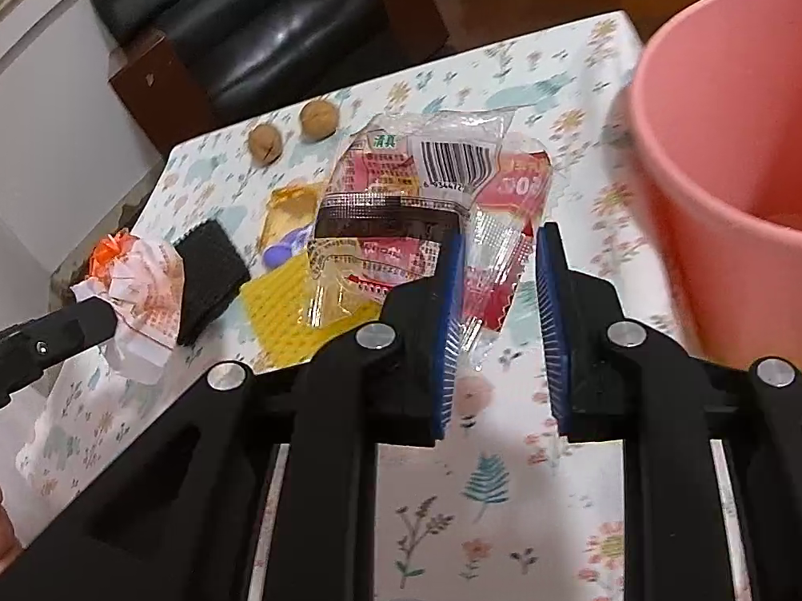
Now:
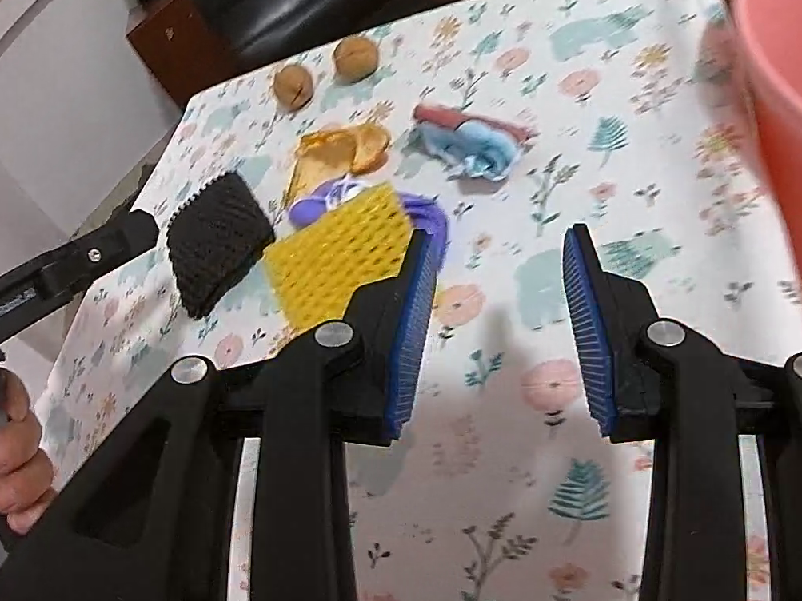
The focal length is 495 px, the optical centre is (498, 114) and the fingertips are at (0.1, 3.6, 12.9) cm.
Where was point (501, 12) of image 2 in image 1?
[445, 79]
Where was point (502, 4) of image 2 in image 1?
[446, 71]
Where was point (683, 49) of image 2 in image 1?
[594, 115]
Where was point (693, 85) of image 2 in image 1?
[599, 148]
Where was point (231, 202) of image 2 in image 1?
[212, 246]
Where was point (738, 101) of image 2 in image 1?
[634, 163]
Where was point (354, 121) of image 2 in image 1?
[317, 178]
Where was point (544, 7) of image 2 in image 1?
[482, 74]
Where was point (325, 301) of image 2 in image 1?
[291, 330]
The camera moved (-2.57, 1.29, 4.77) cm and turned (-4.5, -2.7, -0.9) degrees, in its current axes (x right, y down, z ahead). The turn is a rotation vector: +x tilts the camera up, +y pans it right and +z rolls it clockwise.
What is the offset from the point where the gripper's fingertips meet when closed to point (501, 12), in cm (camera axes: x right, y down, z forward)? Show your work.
Match in image 1: (445, 79)
Lens distortion: small
Corrected for the turn = (445, 79) rotated by (4.5, 2.7, 0.9) degrees = (469, 39)
Disparity in x = 469 - 501 = -32 px
Pixels from centre = 469 - 498 = -29 px
Depth = (focal length * move right - pixels from centre * move ahead) / disparity = (495 * (-2.57) - (-29) * 4.77) / (-32) = (-1272.15 - (-138.33)) / (-32) = -1133.82 / (-32) = 35.4 cm
Right of the camera = (x - centre x) * depth / focal length = (501 - 498) * 35.4 / 495 = 0.2 cm
Down from the camera = (y - centre y) * depth / focal length = (12 - 114) * 35.4 / 495 = -7.3 cm
Offset = (right, down, depth) - fingertips = (0.2, -7.3, 35.4) - (0.1, 3.6, 12.9) = (0.1, -10.9, 22.5) cm
If I closed now, would that point be between the fingertips? no
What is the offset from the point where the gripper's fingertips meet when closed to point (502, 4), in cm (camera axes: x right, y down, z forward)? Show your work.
Match in image 1: (446, 71)
Lens distortion: small
Corrected for the turn = (446, 71) rotated by (4.5, 2.7, 0.9) degrees = (470, 31)
Disparity in x = 470 - 502 = -32 px
Pixels from centre = 470 - 498 = -28 px
Depth = (focal length * move right - pixels from centre * move ahead) / disparity = (495 * (-2.57) - (-28) * 4.77) / (-32) = (-1272.15 - (-133.56)) / (-32) = -1138.59 / (-32) = 35.6 cm
Right of the camera: about 0.3 cm
Down from the camera: about -8.1 cm
Offset = (right, down, depth) - fingertips = (0.3, -8.1, 35.6) - (0.1, 3.6, 12.9) = (0.2, -11.7, 22.7) cm
If I closed now, would that point be between the fingertips? no
